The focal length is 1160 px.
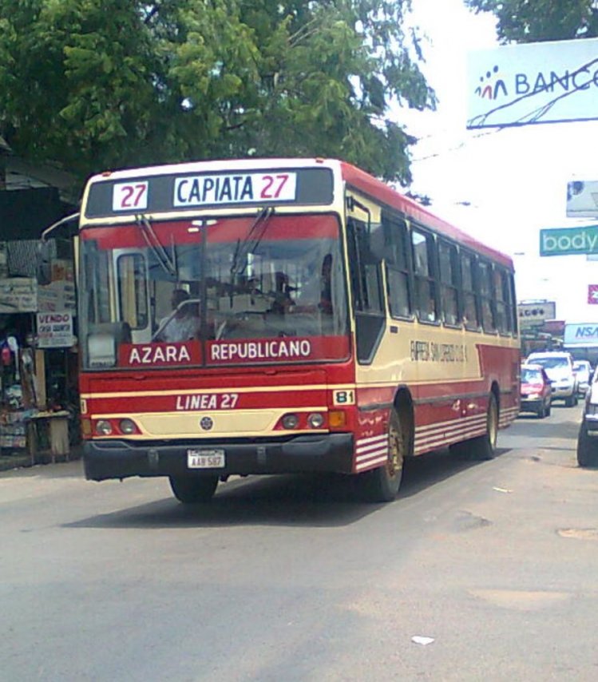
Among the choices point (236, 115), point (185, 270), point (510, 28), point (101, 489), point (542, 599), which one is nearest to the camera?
point (542, 599)

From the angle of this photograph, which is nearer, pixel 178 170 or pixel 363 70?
pixel 178 170

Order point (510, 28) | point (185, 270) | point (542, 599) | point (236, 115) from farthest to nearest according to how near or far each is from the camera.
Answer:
point (510, 28), point (236, 115), point (185, 270), point (542, 599)

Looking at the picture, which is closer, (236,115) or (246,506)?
(246,506)

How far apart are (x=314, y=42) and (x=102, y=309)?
30.2 ft

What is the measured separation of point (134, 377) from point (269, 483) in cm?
445

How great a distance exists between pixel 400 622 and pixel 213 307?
4.38m

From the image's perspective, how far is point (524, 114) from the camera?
19703mm

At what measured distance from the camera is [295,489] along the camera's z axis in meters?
14.1

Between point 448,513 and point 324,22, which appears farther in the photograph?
point 324,22

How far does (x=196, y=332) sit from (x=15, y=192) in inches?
443

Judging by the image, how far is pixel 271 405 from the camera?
35.0 feet

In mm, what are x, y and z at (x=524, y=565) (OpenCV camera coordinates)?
(1743, 1734, 8977)

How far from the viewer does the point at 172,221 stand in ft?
35.8

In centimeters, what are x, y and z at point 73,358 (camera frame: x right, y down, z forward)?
(-431, 33, 2212)

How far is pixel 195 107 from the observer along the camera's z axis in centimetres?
1733

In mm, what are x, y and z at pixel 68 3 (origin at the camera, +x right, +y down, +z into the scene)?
(-3303, -4829, 16594)

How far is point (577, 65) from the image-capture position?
19406mm

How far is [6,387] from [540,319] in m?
59.1

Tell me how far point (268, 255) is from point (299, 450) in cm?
181

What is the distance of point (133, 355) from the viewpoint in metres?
10.9

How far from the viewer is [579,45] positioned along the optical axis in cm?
1941

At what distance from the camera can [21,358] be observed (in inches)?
792
